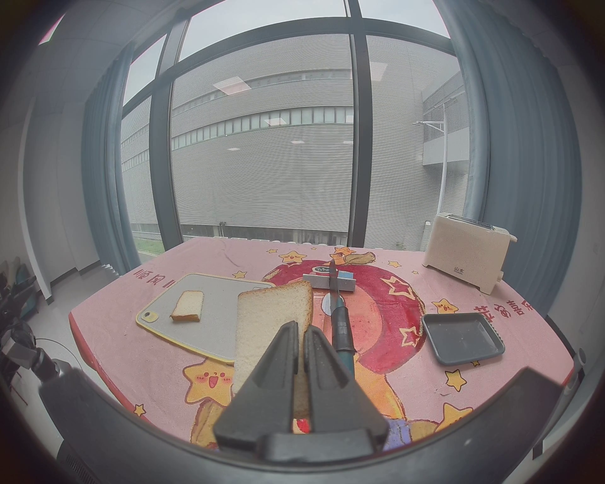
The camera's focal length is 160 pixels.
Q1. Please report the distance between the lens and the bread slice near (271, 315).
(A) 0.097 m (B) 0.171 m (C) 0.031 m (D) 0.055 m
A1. A

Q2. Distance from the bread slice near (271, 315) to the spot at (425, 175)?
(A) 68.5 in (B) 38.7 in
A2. B

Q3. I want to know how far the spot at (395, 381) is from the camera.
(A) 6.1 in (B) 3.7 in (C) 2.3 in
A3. A

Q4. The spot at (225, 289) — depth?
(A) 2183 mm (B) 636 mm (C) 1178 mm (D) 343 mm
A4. D

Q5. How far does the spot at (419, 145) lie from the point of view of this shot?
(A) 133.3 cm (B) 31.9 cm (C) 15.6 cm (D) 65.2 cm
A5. D

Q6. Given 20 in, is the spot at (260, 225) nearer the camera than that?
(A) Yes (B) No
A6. B

